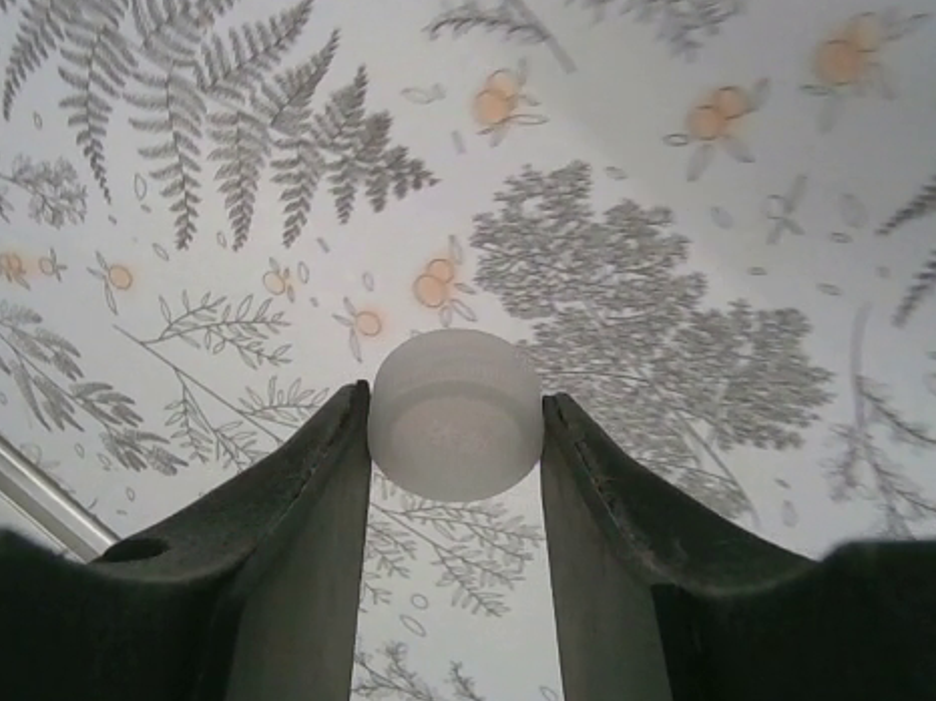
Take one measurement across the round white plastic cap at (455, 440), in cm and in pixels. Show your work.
Physical span ≈ 3.1 cm
Endpoints: (455, 330), (455, 501)
Span in the image = 501 - 330 = 171 px
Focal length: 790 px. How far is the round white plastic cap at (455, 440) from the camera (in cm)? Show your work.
Distance from the camera = focal length × physical span / span in the image = 790 × 3.1 / 171 = 14.3 cm
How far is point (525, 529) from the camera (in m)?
0.271
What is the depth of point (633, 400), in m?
0.251
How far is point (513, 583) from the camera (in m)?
0.278
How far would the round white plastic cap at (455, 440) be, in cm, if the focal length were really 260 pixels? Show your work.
Distance from the camera = focal length × physical span / span in the image = 260 × 3.1 / 171 = 4.7 cm
